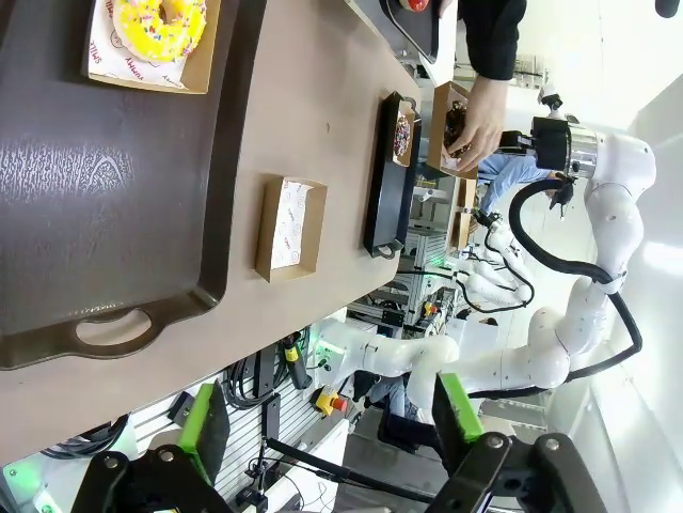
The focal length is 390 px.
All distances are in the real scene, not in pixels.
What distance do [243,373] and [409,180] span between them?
0.683 m

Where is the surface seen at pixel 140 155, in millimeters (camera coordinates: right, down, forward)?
(-182, -96, 309)

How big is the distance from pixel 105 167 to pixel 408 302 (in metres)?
2.528

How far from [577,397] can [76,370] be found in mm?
4792

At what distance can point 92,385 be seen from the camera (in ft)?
0.987

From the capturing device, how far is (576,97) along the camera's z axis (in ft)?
11.847

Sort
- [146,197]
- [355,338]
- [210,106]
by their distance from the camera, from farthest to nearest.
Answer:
[355,338]
[210,106]
[146,197]

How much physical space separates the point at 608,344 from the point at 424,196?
263.3cm

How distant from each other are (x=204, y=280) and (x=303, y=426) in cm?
87.5

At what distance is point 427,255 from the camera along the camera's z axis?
104.41 inches

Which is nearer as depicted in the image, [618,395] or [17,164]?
[17,164]

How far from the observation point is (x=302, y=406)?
110.6cm

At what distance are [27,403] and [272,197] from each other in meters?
0.375

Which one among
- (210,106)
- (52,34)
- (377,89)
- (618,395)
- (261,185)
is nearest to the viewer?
(52,34)

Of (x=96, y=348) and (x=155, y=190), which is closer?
(x=96, y=348)

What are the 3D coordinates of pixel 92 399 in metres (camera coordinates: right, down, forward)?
(-0.239, 0.132, 0.302)

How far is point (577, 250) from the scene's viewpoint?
421.7cm

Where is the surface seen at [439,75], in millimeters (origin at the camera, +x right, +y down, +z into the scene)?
(383, -725, 1354)

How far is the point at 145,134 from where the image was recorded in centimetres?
30.9

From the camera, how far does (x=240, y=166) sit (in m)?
0.450

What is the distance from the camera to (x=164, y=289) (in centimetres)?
37.2

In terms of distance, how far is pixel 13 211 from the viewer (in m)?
0.209

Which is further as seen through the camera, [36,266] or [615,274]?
[615,274]
